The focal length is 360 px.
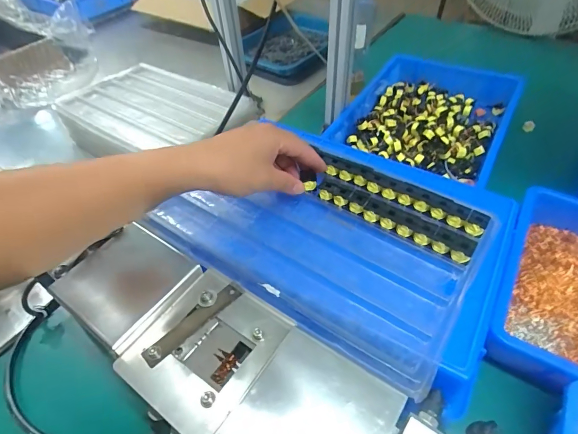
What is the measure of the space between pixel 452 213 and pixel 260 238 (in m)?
0.192

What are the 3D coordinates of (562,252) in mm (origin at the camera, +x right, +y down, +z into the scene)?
(337, 44, 442)

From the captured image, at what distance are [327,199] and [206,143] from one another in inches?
5.43

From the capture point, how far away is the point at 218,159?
0.325 meters

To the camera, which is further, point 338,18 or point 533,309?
point 338,18

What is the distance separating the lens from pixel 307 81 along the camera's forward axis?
0.814 meters

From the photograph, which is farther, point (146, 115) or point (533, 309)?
point (146, 115)

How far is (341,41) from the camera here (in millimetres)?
550

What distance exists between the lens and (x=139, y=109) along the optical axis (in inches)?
25.42

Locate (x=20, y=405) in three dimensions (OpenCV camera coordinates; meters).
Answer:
(-0.278, 0.196, 0.373)

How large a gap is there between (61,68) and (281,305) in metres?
0.934

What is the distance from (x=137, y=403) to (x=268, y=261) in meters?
0.205

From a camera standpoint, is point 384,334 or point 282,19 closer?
point 384,334

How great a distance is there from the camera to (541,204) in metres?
0.468

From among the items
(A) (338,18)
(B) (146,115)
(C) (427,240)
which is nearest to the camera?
(C) (427,240)

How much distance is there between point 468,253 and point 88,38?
1181 millimetres

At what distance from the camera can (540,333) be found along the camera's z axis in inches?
15.07

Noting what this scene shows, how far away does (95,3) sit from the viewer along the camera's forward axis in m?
1.108

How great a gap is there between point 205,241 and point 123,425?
20.0cm

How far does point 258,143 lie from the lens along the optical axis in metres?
0.327

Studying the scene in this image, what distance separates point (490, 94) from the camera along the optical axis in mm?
705

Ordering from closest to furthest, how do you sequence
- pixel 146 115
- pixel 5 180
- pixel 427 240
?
pixel 5 180
pixel 427 240
pixel 146 115

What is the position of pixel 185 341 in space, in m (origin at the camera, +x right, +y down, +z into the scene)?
(-0.085, 0.103, 0.298)
